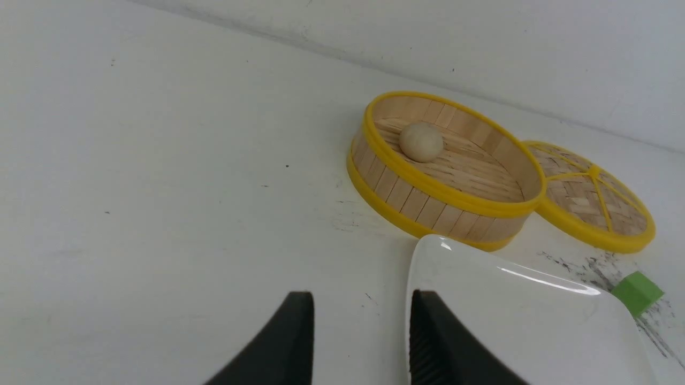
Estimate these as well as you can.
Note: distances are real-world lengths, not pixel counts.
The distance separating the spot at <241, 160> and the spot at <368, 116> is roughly 14 centimeters.
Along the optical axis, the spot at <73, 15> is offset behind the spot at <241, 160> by 11 centimeters.
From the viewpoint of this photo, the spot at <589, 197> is 63 centimeters away.
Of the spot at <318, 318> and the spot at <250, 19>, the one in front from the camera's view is the spot at <318, 318>.
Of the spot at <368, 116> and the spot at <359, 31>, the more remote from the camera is the spot at <359, 31>.
